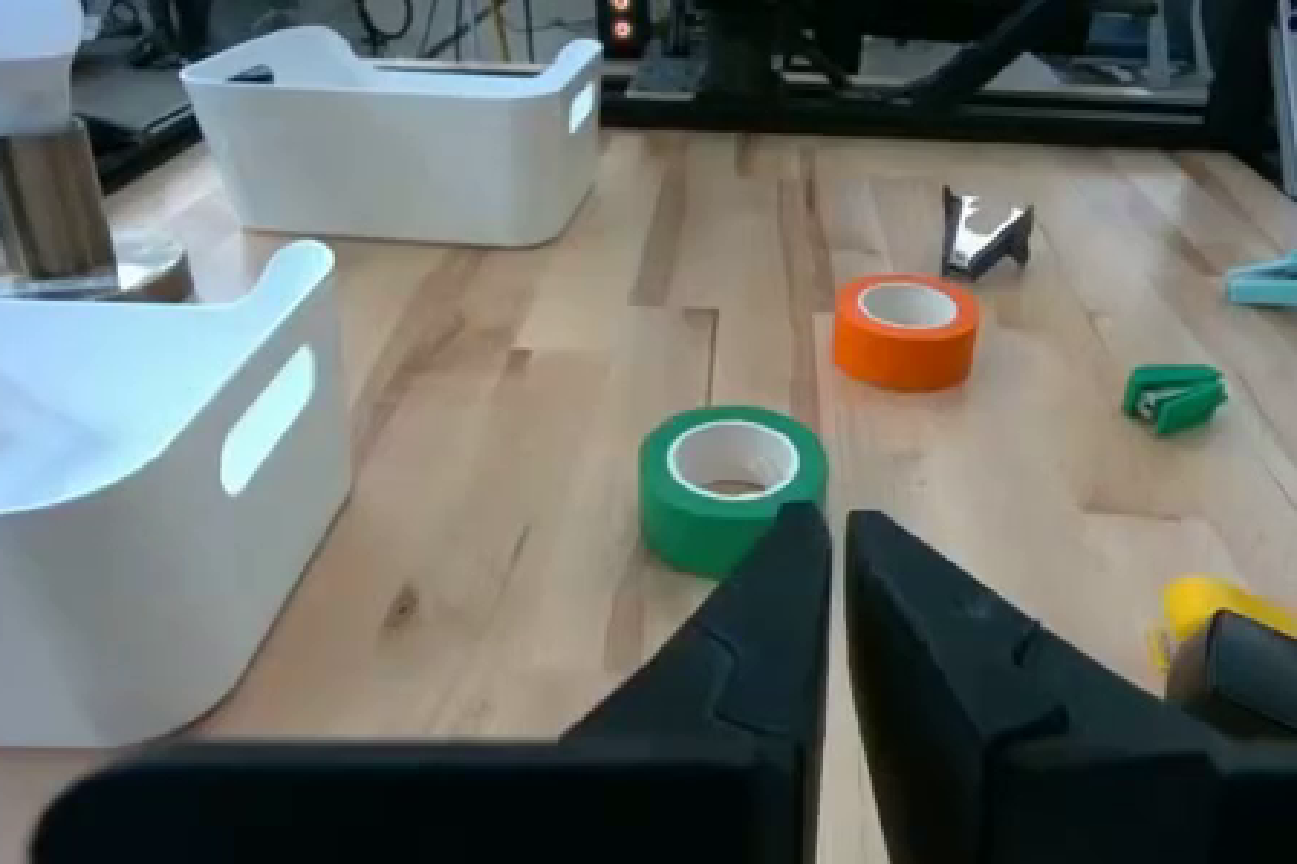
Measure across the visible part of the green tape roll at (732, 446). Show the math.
Physical size ≈ 5.7 cm
Opposite edges: (639, 492), (824, 492)
Apparent size = 824 - 639 = 185 px
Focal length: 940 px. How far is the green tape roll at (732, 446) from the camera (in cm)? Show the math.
Distance = focal length * physical size / apparent size = 940 * 5.7 / 185 = 29.0 cm
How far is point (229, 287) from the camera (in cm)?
44.7
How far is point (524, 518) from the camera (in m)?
0.310
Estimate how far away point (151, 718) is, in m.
0.226
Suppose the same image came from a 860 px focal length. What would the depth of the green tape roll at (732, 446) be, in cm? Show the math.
Distance = focal length * physical size / apparent size = 860 * 5.7 / 185 = 26.5 cm
